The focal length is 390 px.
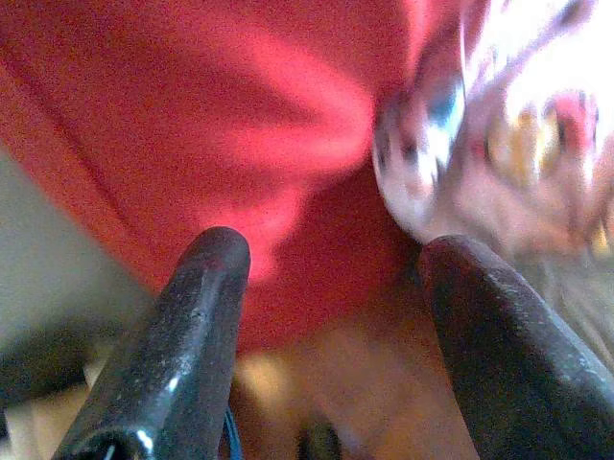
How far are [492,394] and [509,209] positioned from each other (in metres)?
0.334

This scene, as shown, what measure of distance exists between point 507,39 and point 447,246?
13.10 inches

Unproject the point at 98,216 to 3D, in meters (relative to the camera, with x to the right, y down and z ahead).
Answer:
(-0.143, -0.009, 0.266)

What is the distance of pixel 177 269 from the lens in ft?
0.254

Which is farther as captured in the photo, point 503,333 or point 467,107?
point 467,107

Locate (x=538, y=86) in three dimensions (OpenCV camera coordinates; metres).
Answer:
(0.203, -0.124, 0.334)

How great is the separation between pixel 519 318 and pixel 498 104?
331mm

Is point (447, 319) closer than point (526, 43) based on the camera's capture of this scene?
Yes

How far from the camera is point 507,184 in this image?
34.8cm

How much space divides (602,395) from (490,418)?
20 millimetres

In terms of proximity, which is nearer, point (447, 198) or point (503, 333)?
point (503, 333)

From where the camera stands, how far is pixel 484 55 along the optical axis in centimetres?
33.4

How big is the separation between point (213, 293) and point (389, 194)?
0.321 m

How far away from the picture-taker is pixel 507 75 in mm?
341

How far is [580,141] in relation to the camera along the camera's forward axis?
320 millimetres

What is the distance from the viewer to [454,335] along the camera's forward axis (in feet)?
0.276

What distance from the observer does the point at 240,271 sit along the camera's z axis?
9.0 cm

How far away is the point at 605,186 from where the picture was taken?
0.313m

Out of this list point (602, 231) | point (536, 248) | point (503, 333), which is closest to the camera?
point (503, 333)

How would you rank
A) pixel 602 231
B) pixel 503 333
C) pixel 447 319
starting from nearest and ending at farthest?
1. pixel 503 333
2. pixel 447 319
3. pixel 602 231

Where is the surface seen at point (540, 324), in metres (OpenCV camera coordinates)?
(0.038, 0.016, 0.062)

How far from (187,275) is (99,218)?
22.9cm

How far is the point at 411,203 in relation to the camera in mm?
377
